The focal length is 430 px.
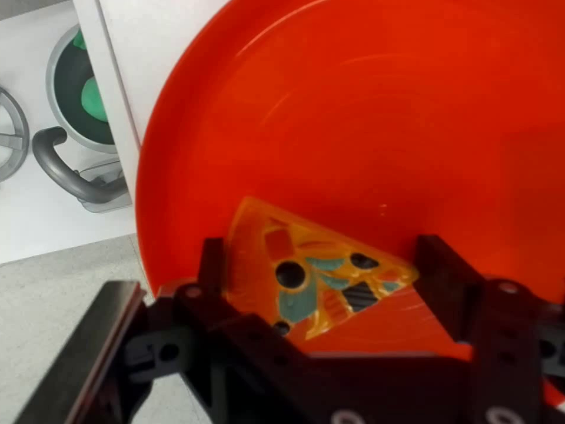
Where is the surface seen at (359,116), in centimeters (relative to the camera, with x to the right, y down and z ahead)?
(2.8, -3.6, 16.3)

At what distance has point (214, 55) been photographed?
0.153 metres

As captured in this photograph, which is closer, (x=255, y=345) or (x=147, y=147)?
(x=255, y=345)

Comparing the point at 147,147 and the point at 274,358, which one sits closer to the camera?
the point at 274,358

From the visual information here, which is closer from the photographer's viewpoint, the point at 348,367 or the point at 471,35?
the point at 348,367

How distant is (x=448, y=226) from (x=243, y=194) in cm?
7.9

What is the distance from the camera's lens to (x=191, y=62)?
0.148 metres

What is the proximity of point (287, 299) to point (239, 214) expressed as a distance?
3.7cm

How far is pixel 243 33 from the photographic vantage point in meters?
0.154

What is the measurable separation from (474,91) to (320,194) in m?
0.065

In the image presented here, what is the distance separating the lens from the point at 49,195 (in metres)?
0.552

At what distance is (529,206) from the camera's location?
0.166 m

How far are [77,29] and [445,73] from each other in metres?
0.504

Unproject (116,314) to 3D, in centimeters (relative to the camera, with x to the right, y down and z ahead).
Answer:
(-4.1, 2.5, 10.3)

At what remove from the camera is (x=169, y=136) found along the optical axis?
0.521 feet

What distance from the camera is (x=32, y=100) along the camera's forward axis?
0.530m

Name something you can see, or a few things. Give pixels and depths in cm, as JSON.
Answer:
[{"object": "faucet", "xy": [75, 182], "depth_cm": 39.4}, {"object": "pizza slice", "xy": [305, 264], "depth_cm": 16.1}, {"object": "sink", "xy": [55, 88], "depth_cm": 52.9}]

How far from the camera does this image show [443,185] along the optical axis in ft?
0.552
